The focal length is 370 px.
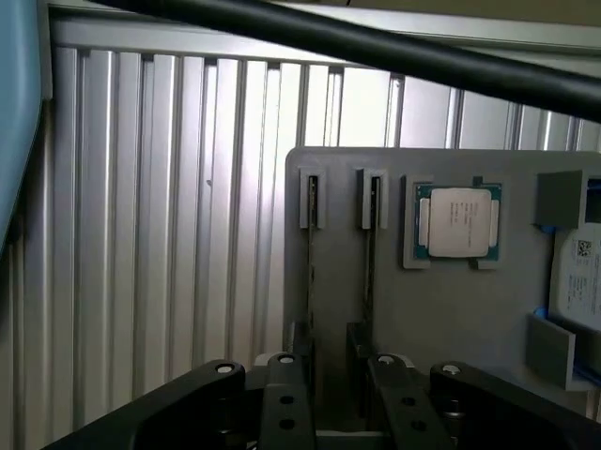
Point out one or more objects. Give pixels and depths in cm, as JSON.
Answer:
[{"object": "processor", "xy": [459, 220], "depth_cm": 22.3}, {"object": "ram", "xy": [369, 281], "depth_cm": 23.5}, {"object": "grey holder", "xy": [452, 320], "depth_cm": 24.3}]

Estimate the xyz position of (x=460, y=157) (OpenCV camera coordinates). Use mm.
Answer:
(102, -46, 234)

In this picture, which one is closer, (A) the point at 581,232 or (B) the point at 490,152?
(A) the point at 581,232

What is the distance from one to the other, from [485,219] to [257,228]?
0.142m

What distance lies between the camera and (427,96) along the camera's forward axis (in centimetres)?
23.7

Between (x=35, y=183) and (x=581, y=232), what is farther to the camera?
(x=35, y=183)

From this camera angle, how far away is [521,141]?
241 mm

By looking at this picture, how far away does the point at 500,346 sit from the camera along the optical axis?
24.5 cm

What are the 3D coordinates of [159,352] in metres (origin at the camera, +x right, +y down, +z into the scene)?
(-0.095, 0.084, 0.249)

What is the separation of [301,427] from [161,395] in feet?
0.116

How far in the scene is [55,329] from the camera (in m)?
0.247

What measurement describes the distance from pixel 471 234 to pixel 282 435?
0.190m

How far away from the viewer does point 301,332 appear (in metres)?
0.141

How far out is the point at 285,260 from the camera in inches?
9.42

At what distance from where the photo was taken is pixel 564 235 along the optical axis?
0.734 ft

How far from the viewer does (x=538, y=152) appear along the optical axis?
236mm

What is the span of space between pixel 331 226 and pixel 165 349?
0.139 meters
